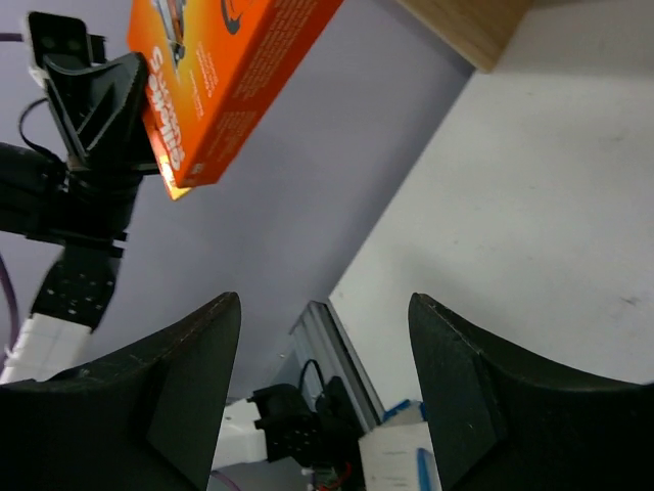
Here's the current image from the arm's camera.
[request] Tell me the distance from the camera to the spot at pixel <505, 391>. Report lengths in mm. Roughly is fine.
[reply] roughly 67 millimeters
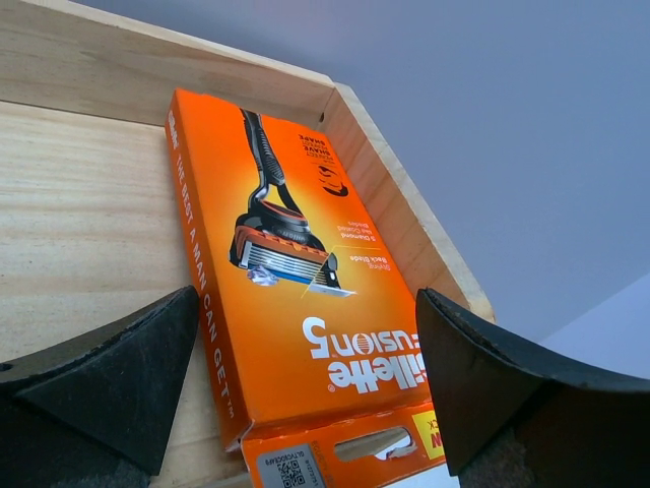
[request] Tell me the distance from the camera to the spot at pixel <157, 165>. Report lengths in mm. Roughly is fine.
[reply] roughly 214 millimeters
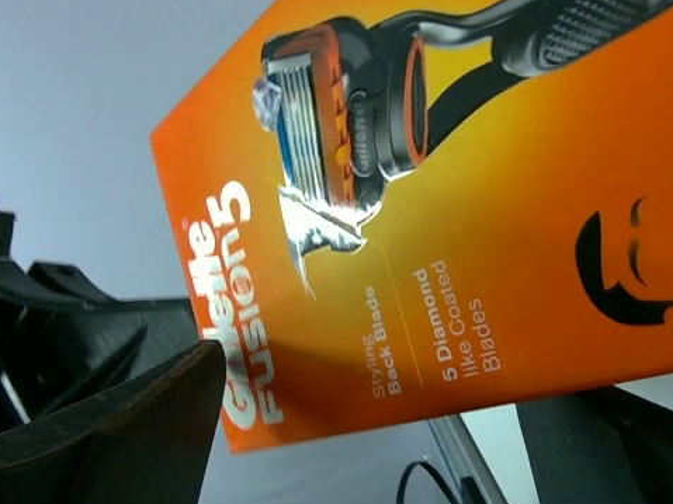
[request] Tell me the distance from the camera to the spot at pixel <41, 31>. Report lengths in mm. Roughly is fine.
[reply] roughly 498 millimeters
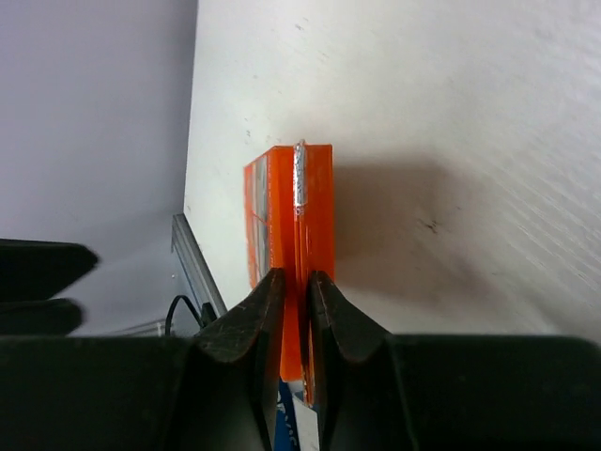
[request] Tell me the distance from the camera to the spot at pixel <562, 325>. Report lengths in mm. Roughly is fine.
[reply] roughly 132 millimeters
